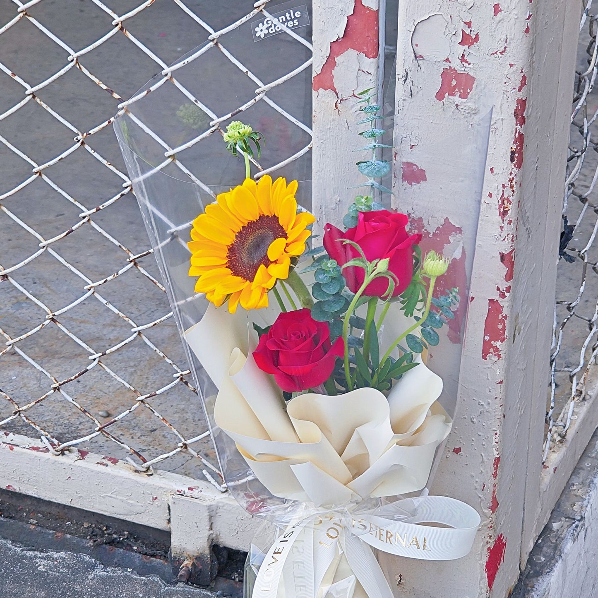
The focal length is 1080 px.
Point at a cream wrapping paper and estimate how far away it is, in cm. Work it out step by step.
Location: (319, 423)
Endpoints: (185, 337), (431, 467)
Span in the image = √((431 - 185)² + (467 - 337)²) = 278 px
Physical span ≈ 24.6 cm
Depth = focal length · physical span / span in the image = 1080 · 24.6 / 278 = 95.6 cm
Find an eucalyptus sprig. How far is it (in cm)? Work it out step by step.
Location: (372, 134)
Endpoints: (369, 88), (378, 208)
Span in the image = √((378 - 369)² + (208 - 88)²) = 120 px
Physical span ≈ 10.5 cm
Depth = focal length · physical span / span in the image = 1080 · 10.5 / 120 = 94.5 cm
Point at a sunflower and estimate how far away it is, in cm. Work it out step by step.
Location: (247, 243)
Endpoints: (209, 300), (292, 181)
Span in the image = √((292 - 209)² + (300 - 181)²) = 145 px
Physical span ≈ 12.2 cm
Depth = focal length · physical span / span in the image = 1080 · 12.2 / 145 = 90.9 cm
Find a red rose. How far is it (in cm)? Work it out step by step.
Location: (375, 247)
Endpoints: (325, 236), (412, 259)
Span in the image = √((412 - 325)² + (259 - 236)²) = 90 px
Physical span ≈ 7.5 cm
Depth = focal length · physical span / span in the image = 1080 · 7.5 / 90 = 90.0 cm
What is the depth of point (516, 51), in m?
0.92
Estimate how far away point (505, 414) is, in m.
1.07
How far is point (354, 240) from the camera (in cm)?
90.6
